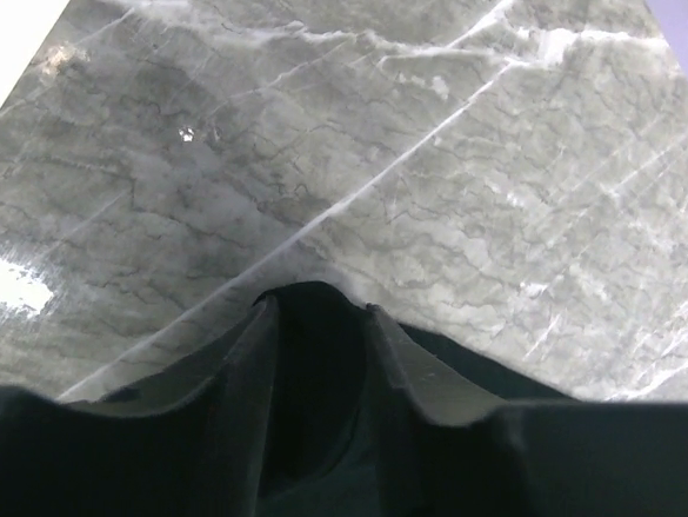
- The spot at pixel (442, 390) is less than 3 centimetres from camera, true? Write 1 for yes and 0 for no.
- 0
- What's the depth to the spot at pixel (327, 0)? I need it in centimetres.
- 13.9 centimetres.
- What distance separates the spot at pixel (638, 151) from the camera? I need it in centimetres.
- 21.6 centimetres.
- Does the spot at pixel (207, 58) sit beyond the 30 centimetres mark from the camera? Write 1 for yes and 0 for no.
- 0
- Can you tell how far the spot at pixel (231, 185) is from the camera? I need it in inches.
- 5.7 inches.
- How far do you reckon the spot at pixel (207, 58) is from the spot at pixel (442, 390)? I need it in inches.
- 4.4 inches.
